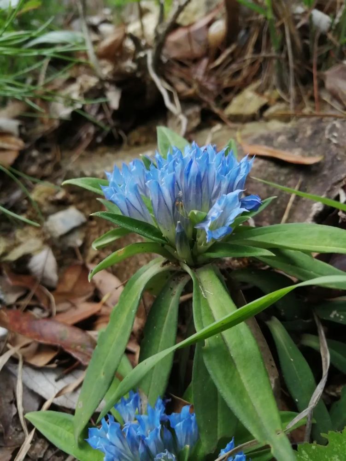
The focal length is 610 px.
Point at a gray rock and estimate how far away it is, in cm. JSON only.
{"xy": [64, 221], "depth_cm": 35.1}
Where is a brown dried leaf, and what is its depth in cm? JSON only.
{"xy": [279, 154], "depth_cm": 32.3}
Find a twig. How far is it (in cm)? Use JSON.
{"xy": [324, 375], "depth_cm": 23.0}
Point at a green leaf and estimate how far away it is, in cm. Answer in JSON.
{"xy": [113, 345], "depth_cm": 24.0}
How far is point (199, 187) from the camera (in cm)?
23.9
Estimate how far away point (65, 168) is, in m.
0.385
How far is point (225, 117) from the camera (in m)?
0.389
